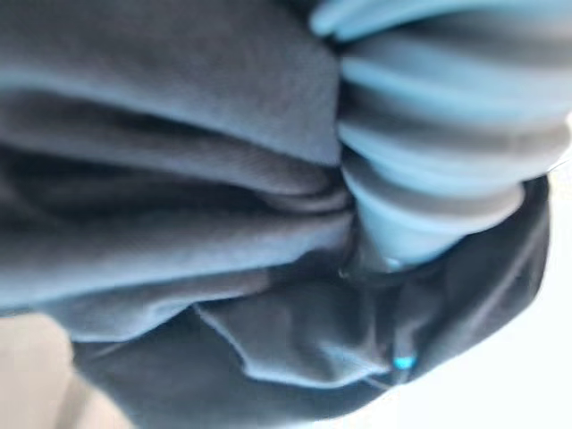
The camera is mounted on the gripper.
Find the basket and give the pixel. The camera can't see the basket from here.
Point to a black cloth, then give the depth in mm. (179, 223), 67 millimeters
